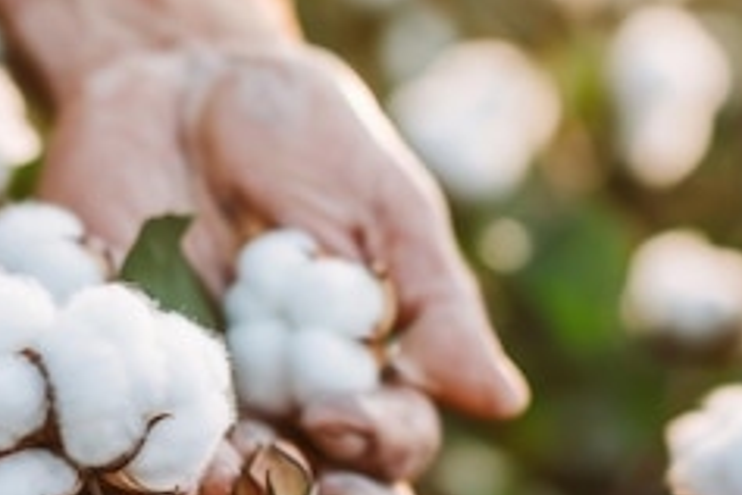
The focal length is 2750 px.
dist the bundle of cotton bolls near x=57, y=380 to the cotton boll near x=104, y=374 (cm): 1
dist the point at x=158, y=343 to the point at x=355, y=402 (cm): 10
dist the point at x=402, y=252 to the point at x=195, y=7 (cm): 11
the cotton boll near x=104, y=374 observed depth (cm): 57
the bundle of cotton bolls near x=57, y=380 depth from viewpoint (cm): 58
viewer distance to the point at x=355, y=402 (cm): 67
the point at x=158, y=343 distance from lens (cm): 58
